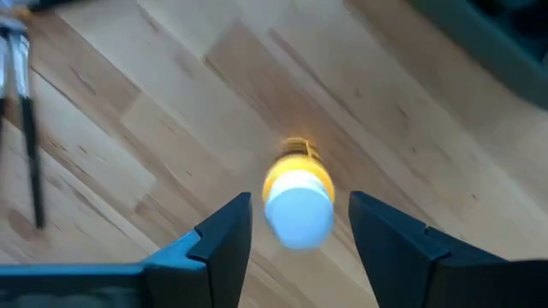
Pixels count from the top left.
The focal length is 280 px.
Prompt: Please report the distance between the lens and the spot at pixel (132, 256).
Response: That's 0.222 m.

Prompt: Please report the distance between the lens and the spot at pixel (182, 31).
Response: That's 0.189 m.

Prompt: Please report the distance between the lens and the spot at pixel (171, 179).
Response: That's 0.208 m.

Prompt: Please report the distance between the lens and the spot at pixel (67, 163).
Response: That's 0.210 m.

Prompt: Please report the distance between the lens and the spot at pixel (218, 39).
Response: That's 0.188 m.

